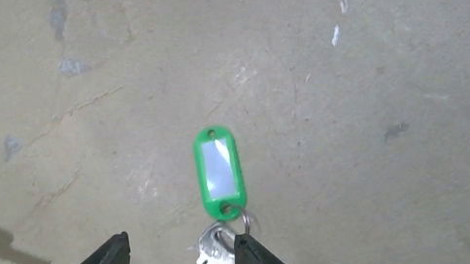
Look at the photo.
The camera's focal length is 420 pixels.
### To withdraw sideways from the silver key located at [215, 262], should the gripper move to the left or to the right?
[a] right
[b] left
[b] left

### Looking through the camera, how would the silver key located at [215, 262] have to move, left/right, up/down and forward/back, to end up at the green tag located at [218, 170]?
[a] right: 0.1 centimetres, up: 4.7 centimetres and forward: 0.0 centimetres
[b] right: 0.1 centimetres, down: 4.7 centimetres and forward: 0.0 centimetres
[a] right: 0.1 centimetres, up: 4.7 centimetres and forward: 0.0 centimetres

